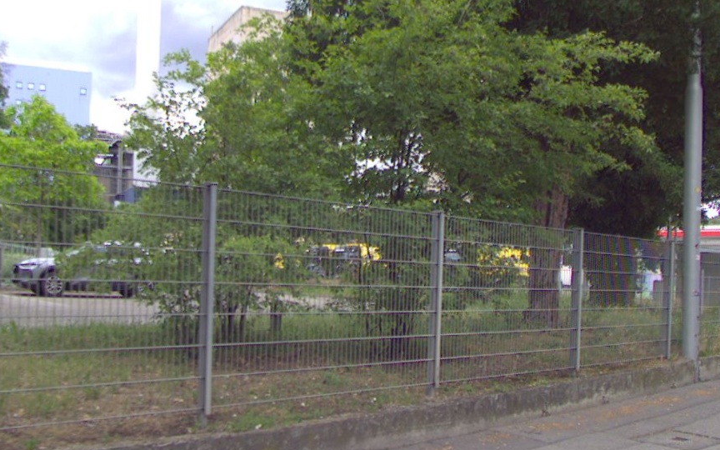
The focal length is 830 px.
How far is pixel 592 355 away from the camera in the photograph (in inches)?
397

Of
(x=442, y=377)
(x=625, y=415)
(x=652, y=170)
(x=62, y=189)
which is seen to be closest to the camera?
(x=442, y=377)

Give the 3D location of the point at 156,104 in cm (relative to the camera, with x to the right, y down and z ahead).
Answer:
(-203, -116, 817)

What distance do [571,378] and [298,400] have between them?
3452mm

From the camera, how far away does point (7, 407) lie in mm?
5076

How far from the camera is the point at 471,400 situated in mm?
7213

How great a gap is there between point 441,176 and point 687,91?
636 centimetres

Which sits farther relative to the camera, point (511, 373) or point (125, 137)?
point (125, 137)

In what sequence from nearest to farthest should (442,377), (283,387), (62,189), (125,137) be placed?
(283,387) < (442,377) < (125,137) < (62,189)

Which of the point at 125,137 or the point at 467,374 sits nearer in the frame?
the point at 467,374

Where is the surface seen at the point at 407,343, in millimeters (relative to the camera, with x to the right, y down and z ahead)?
(519, 1300, 9394)

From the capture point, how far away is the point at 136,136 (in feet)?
26.5

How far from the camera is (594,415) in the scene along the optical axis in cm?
824

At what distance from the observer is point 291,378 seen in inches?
275

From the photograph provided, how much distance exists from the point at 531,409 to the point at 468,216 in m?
1.86

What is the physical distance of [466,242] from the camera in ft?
28.9

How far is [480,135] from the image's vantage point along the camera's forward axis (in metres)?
8.61

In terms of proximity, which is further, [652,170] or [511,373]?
[652,170]

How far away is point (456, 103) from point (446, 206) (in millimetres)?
1069

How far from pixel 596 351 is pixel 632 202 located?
11284mm

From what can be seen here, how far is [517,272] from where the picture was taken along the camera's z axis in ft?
30.5

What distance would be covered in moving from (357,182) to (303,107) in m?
1.31

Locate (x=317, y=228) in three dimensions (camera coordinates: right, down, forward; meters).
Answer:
(-0.42, 0.04, 7.97)
